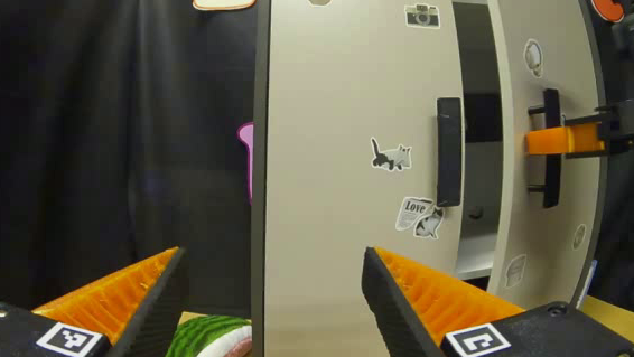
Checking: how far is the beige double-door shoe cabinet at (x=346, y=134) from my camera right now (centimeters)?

42.1 cm

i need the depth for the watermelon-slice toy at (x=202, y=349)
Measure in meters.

0.574 m

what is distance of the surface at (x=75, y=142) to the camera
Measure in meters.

0.604 m

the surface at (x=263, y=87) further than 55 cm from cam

no

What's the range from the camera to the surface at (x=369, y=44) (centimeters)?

40.6 cm

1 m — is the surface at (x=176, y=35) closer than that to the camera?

yes

